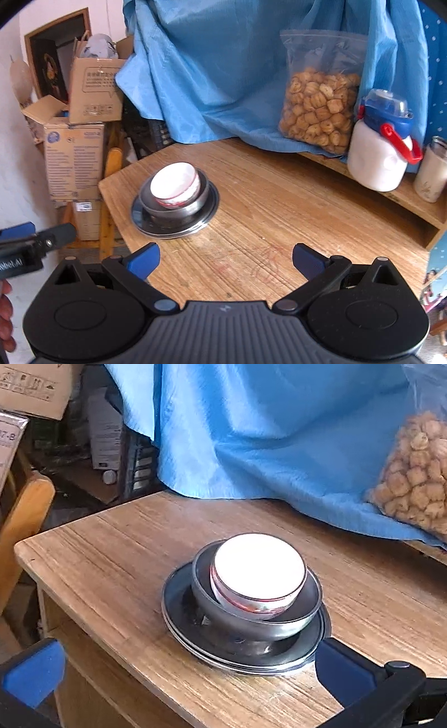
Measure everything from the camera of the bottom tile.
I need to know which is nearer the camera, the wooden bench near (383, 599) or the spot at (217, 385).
In this photo, of the wooden bench near (383, 599) and the spot at (217, 385), the one closer to the camera is the wooden bench near (383, 599).

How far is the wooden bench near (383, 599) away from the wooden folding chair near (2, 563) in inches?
Going straight from the wooden bench near (383, 599) to the wooden folding chair near (2, 563) covers 21.5 inches.

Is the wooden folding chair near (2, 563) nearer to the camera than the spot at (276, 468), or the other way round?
Of the spot at (276, 468) and the wooden folding chair near (2, 563), the one in front from the camera's view is the wooden folding chair near (2, 563).

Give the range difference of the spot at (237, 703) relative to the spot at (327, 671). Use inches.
Relative to the camera, the spot at (237, 703) is deeper than the spot at (327, 671) by 6.9 inches.

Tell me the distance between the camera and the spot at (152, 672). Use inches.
From where the picture was taken, the spot at (152, 672) is about 12.6 inches away.

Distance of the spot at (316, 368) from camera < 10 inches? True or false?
false

